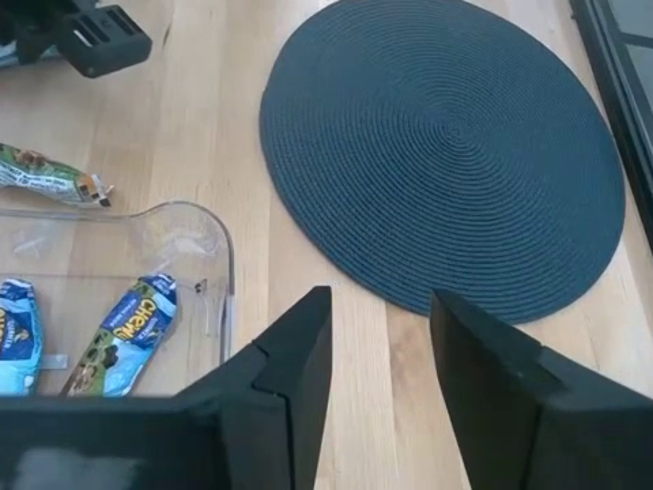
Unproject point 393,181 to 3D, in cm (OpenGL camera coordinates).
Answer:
(6.1, 5.7, -39.6)

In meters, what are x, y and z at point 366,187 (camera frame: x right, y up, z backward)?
(0.036, 0.051, -0.387)

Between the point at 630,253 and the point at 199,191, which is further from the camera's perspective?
the point at 630,253

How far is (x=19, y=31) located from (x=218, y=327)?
0.251 metres

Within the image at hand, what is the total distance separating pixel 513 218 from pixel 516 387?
379 mm

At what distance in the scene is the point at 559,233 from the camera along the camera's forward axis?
414 mm

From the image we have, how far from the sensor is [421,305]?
35.6 centimetres

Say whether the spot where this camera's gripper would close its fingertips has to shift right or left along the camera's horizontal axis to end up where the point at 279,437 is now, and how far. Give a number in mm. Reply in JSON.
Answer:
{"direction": "left", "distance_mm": 19}

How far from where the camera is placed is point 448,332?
0.301 ft

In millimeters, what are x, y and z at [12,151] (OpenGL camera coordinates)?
(-218, 65, -308)

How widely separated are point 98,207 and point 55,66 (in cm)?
14.1

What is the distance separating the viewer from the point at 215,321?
32.0 cm

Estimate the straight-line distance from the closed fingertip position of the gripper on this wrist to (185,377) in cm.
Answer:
23.3

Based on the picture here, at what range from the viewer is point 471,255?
384 millimetres

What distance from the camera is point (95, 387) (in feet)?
0.864

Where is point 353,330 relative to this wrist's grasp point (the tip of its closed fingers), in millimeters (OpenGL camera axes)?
(7, -48, -231)

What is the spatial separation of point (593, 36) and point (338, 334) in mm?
497

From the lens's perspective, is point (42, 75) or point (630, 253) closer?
point (42, 75)

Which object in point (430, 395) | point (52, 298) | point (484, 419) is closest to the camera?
point (484, 419)

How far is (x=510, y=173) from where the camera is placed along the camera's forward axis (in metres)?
0.429

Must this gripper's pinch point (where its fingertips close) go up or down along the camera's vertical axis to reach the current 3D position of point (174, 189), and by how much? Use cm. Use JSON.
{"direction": "up", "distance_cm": 6.2}

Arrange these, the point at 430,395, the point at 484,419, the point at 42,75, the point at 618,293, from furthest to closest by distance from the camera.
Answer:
1. the point at 618,293
2. the point at 42,75
3. the point at 430,395
4. the point at 484,419

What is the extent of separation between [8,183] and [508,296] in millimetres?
395

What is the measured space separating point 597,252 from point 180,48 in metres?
0.439

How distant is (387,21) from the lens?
0.471 metres

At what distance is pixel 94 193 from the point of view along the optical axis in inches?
12.52

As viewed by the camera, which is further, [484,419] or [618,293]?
[618,293]
